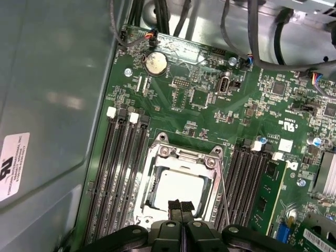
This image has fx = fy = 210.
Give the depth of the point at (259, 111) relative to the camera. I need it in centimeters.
20.4
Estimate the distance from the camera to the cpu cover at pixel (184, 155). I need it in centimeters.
19.8
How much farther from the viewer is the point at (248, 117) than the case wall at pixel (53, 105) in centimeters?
9.1
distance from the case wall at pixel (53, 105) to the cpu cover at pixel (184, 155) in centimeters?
12.2
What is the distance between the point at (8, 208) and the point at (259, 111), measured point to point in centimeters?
20.4
